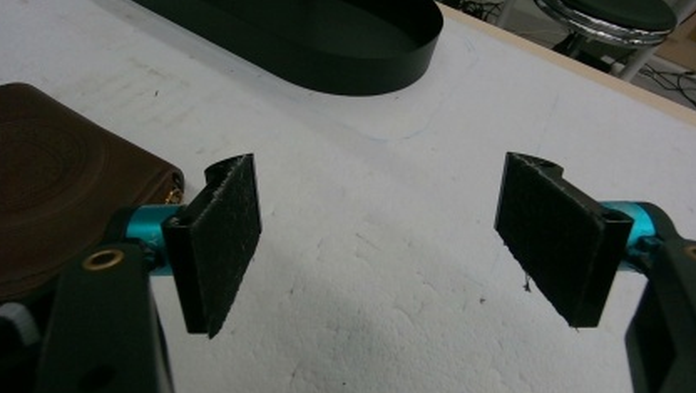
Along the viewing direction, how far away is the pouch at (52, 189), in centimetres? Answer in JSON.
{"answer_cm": 14.1}
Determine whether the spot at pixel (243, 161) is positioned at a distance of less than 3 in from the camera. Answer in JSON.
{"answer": false}
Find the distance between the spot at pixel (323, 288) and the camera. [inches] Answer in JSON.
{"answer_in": 6.3}
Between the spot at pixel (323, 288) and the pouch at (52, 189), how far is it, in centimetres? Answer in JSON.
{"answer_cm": 11.5}
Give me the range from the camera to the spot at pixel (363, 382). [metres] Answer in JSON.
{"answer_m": 0.139}
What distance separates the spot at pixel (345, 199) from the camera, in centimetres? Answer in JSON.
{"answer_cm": 19.2}
